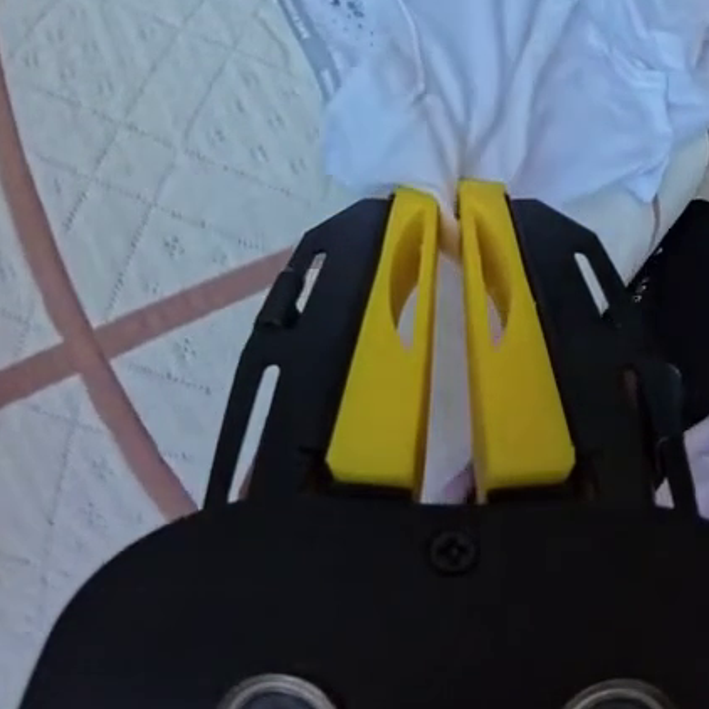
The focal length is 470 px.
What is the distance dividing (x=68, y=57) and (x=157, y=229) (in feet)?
0.307

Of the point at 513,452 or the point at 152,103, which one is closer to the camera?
the point at 513,452

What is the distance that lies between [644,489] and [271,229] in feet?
0.554

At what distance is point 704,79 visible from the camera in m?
0.374

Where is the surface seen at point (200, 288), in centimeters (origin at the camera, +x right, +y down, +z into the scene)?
(-6.0, -2.3, 18.2)

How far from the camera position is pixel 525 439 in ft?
0.230

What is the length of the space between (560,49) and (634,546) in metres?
0.350

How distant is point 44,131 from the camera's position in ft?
0.527

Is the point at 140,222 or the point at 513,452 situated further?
the point at 140,222

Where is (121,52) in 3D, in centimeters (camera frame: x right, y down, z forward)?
(-11.3, -12.5, 17.2)

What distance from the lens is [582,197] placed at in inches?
10.73

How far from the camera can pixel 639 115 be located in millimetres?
304

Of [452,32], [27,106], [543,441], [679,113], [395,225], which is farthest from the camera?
[679,113]

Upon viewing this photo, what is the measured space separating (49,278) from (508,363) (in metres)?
0.166

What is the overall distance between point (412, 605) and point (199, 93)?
207 millimetres

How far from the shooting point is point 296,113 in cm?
19.9

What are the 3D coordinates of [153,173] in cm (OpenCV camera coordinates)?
(-8.5, -6.8, 17.6)

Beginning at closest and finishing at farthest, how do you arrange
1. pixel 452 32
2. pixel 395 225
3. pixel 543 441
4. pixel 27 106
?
pixel 543 441 < pixel 395 225 < pixel 27 106 < pixel 452 32

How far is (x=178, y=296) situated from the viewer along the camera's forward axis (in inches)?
7.04

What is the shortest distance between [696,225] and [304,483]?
1.774 ft

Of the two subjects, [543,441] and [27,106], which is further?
[27,106]

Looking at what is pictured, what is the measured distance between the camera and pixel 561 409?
0.235 feet

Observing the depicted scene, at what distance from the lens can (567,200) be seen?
0.266 m
